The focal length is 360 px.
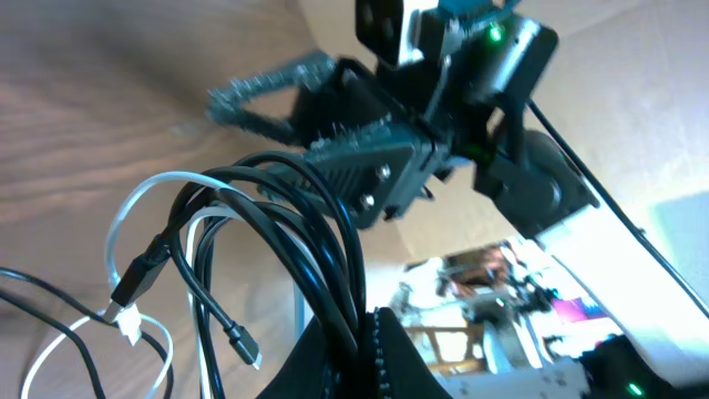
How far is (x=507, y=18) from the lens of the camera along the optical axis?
0.224 meters

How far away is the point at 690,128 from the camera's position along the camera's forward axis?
72.9cm

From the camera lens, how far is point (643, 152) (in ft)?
2.527

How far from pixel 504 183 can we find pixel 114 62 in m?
0.441

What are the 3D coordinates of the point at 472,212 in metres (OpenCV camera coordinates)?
(0.297, 0.031, 0.928)

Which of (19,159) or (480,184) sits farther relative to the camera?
(19,159)

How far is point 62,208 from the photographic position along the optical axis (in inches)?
12.77

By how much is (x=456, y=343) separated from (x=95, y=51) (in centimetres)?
232.4

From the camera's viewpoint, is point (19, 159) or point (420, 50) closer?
point (420, 50)

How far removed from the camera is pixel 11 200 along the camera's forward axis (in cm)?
29.6

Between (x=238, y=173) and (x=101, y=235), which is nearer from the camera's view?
(x=238, y=173)

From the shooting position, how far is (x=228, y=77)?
0.576 m

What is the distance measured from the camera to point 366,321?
87mm

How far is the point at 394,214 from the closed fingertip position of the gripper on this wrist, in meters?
0.124

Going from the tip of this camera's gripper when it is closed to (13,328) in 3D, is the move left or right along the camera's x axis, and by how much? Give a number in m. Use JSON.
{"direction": "left", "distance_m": 0.264}

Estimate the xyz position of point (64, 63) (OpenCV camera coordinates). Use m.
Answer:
(-0.298, -0.139, 0.363)

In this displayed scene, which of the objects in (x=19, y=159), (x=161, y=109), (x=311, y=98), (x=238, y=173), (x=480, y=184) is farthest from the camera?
(x=161, y=109)

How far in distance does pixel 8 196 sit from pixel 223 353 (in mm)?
259

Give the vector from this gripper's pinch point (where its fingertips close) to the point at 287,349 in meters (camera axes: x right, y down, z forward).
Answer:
(-0.100, 0.182, 0.421)

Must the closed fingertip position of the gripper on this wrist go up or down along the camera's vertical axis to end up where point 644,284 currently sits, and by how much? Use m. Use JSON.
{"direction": "down", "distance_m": 0.033}

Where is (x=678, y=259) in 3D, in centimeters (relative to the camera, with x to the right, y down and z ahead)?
(73.9, 13.8, 81.9)

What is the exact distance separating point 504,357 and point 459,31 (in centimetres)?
225.5

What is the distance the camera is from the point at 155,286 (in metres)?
0.378

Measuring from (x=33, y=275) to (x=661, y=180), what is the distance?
105.5 cm

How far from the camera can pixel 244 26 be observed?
65.4 centimetres

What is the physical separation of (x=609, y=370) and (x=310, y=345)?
402mm

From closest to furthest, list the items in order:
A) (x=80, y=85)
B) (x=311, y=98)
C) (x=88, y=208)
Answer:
(x=311, y=98) < (x=88, y=208) < (x=80, y=85)
